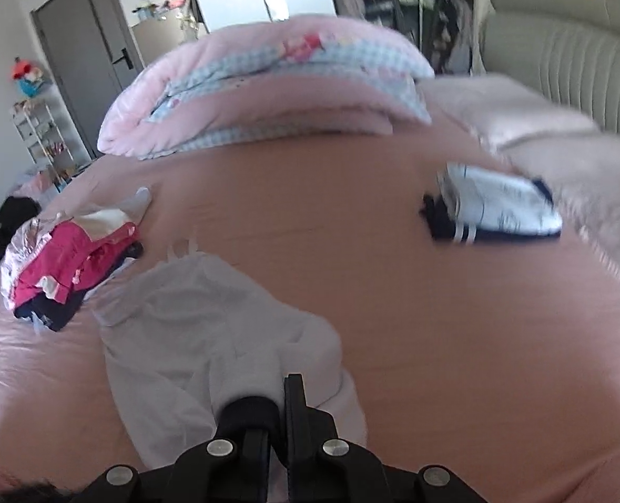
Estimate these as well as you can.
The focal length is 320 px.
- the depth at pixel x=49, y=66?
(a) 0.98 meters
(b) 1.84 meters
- b
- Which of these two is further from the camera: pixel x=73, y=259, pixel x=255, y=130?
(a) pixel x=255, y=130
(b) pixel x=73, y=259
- a
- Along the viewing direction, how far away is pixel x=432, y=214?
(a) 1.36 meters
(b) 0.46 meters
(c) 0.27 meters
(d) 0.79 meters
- b
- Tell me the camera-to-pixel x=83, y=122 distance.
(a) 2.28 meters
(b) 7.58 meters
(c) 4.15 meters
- a
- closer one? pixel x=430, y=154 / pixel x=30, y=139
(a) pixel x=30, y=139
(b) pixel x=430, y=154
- b
